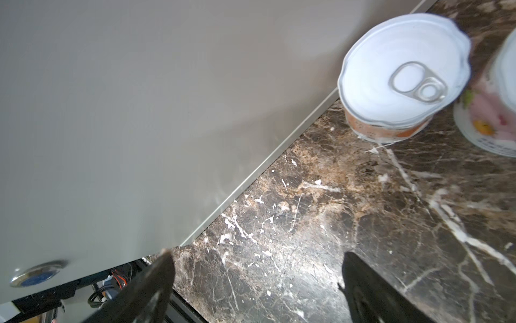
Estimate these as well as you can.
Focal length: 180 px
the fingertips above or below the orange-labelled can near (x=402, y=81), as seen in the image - Below.
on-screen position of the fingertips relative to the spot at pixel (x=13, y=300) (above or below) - Above.
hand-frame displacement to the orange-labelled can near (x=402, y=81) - 10.2 cm right, 7.7 cm up, 7.3 cm forward.
